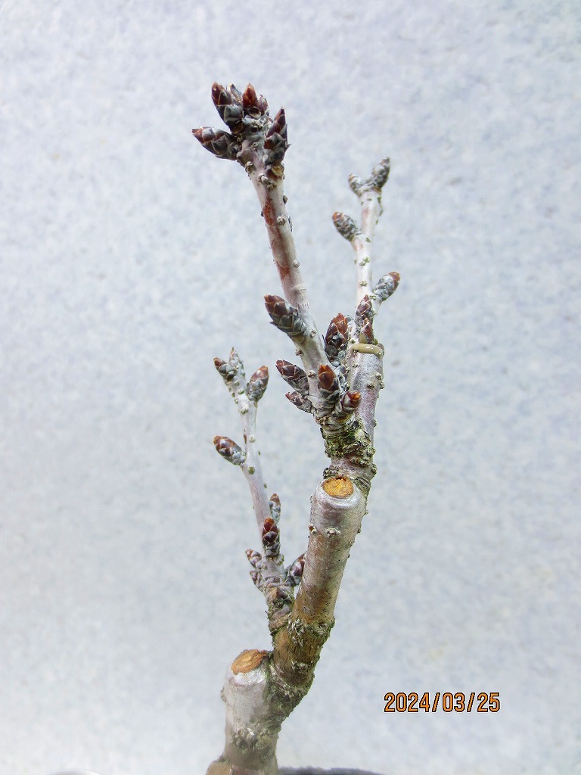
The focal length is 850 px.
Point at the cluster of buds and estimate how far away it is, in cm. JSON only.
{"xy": [246, 128], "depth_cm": 11.0}
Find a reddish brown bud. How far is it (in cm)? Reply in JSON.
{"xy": [336, 337], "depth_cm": 13.0}
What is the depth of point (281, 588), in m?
0.16
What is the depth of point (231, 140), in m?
0.11
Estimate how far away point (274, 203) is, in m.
0.11
